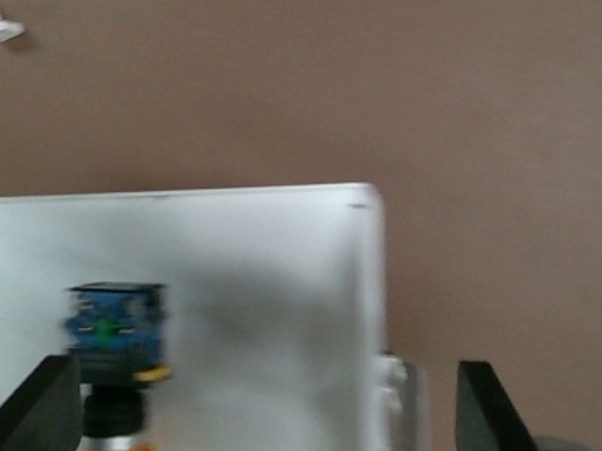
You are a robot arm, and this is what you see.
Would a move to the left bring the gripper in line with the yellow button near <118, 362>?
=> yes
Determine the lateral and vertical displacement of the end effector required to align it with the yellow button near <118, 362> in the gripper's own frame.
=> You'd move 73 millimeters left and 49 millimeters down.
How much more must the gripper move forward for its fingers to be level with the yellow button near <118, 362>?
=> Looks like 106 millimeters.
